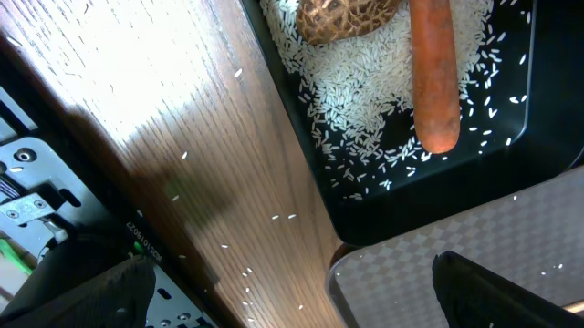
For alignment with the carrot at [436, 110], is a left correction of the hand required? Answer: no
How far above or below the gripper's pointing line is the carrot in the wrist camera image (mm)? Answer: up 20
how far forward along the gripper's pointing direction is the carrot relative to the finger tips
Use mm. Answer: 115
